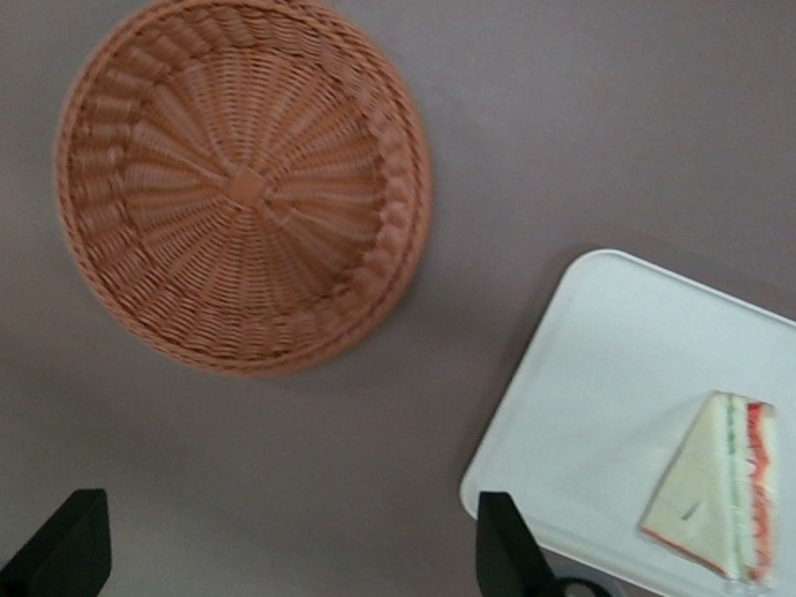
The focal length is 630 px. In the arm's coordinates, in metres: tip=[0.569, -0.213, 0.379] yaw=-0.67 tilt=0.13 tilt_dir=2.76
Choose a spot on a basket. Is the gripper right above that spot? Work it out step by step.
Basket: pixel (243, 177)
Where the gripper would land: (381, 279)
Offset right in the image: about -0.113 m
Offset up in the image: about 0.077 m
Image right, in the arm's axes = (cos(yaw), sin(yaw)) = (cos(-0.67), sin(-0.67)) = (0.784, -0.621)
Image up, in the arm's axes = (-sin(yaw), cos(yaw)) = (0.621, 0.784)
Move = offset right * image right + offset up * image up = -0.113 * (0.784, -0.621) + 0.077 * (0.621, 0.784) = (-0.041, 0.131) m
Goal = tip + move = (0.569, -0.213) + (-0.041, 0.131) = (0.528, -0.082) m
Length of the move = sqrt((-0.041)^2 + 0.131^2) = 0.137 m
Lined up (within 0.02 m)? 0.137 >= 0.02, so no
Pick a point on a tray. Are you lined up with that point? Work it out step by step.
Tray: pixel (631, 390)
Where the gripper would land: (381, 279)
Offset right in the image: about 0.208 m
Offset up in the image: about -0.100 m
Image right, in the arm's axes = (cos(yaw), sin(yaw)) = (cos(-0.67), sin(-0.67)) = (0.784, -0.621)
Image up, in the arm's axes = (-sin(yaw), cos(yaw)) = (0.621, 0.784)
Move = offset right * image right + offset up * image up = 0.208 * (0.784, -0.621) + (-0.100) * (0.621, 0.784) = (0.101, -0.208) m
Goal = tip + move = (0.569, -0.213) + (0.101, -0.208) = (0.670, -0.421) m
Length of the move = sqrt(0.101^2 + (-0.208)^2) = 0.231 m
Lined up (within 0.02 m)? 0.231 >= 0.02, so no
